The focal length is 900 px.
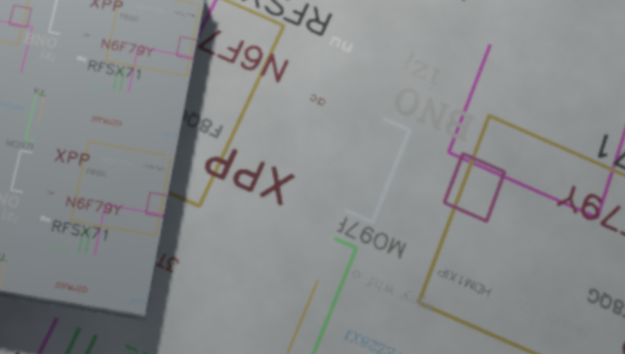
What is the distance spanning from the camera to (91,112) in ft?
1.870

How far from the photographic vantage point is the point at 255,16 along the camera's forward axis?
0.635m

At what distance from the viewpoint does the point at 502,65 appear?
2.149 feet

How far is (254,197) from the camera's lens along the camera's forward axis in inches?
23.31

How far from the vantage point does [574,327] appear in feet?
1.968

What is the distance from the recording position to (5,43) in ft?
1.888

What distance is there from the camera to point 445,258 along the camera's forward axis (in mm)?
600

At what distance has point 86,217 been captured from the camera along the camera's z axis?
0.548 meters
